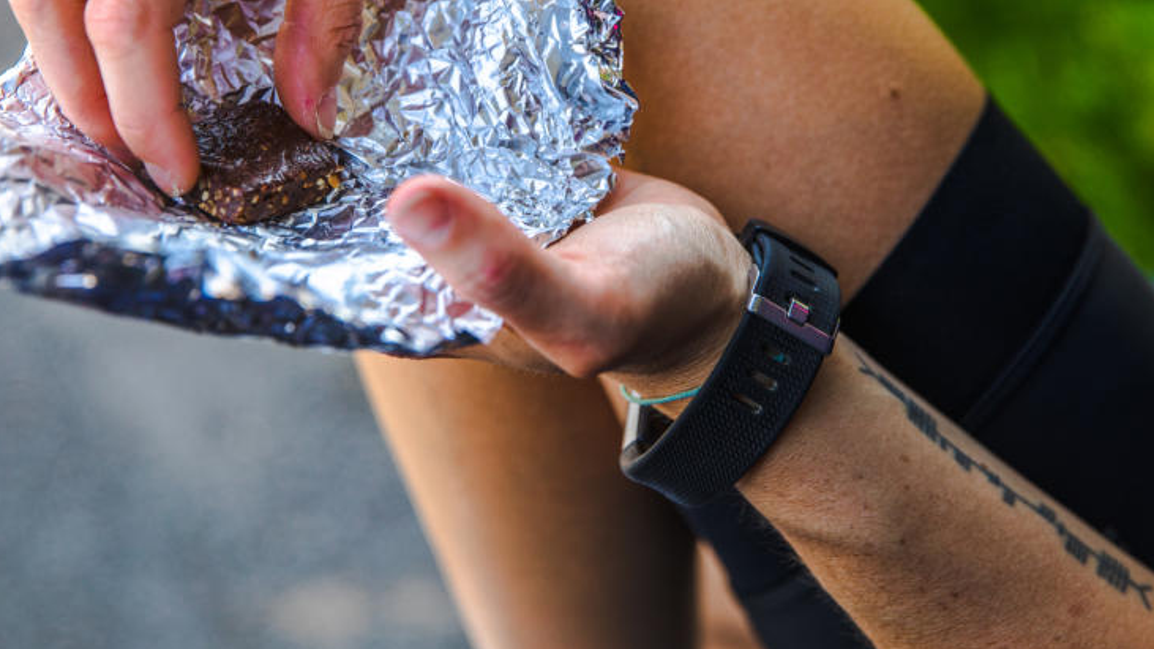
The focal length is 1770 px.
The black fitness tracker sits 431mm from the camera.
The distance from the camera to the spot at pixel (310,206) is 460mm.
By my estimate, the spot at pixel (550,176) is 463mm from the camera.
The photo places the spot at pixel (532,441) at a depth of 555mm.
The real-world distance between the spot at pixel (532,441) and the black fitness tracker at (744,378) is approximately 140mm.
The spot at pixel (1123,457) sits 518mm from the camera.
